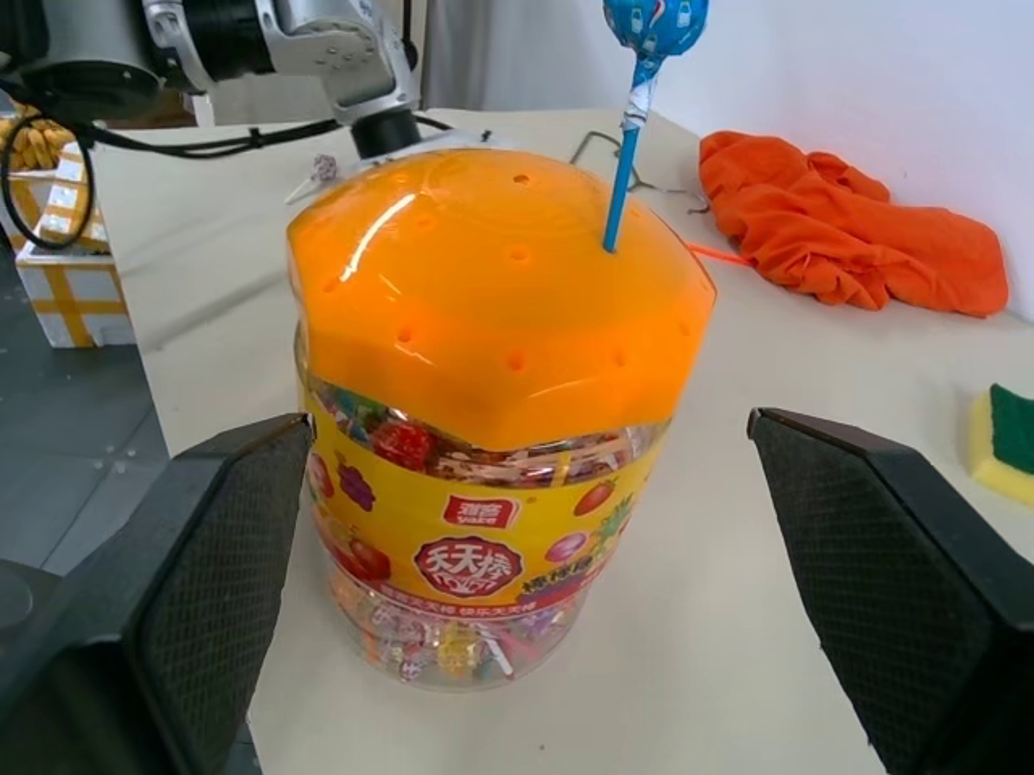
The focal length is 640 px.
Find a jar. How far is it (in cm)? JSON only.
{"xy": [487, 438], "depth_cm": 16.7}
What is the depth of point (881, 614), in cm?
6.9
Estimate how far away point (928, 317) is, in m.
0.610
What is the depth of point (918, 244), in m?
0.611
